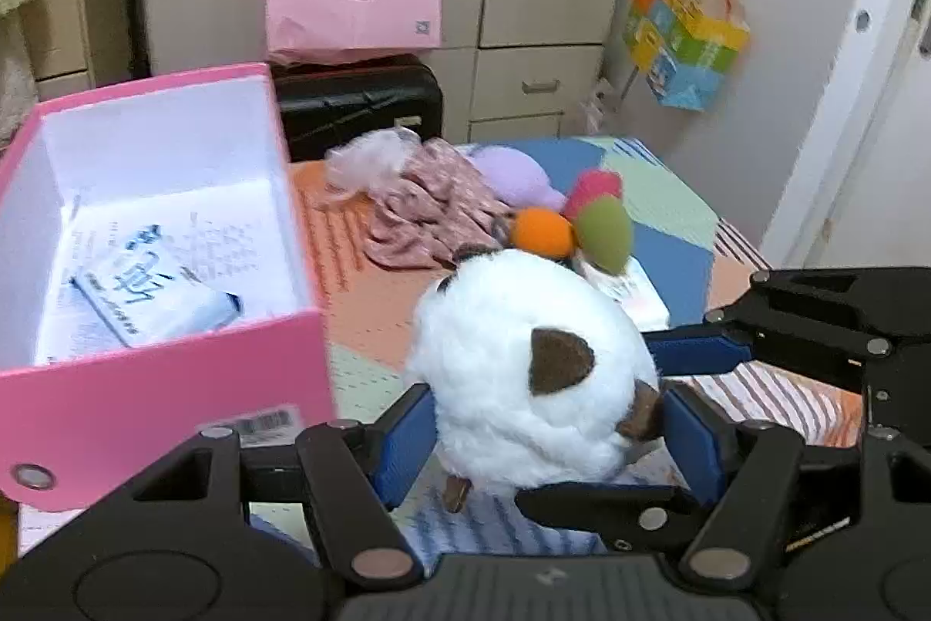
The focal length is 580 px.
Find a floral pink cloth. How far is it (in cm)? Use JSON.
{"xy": [439, 205], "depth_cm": 42.2}
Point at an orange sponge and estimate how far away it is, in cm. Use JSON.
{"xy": [542, 230], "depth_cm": 41.8}
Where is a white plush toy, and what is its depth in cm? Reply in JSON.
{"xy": [538, 372], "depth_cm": 14.7}
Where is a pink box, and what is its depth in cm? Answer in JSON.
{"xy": [79, 418], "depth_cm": 17.9}
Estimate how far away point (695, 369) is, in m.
0.202
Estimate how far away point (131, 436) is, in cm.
20.0
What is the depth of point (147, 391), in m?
0.190
